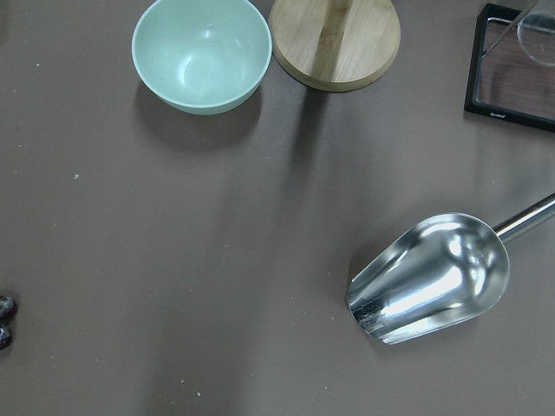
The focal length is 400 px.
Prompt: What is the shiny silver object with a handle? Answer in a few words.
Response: A metal scoop

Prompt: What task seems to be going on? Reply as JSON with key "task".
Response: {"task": "unclear; no object is visibly being handled"}

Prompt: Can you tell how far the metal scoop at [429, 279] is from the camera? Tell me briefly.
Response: Estimated at 378 millimeters.

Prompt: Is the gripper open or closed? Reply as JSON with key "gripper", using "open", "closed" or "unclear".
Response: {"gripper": "unclear"}

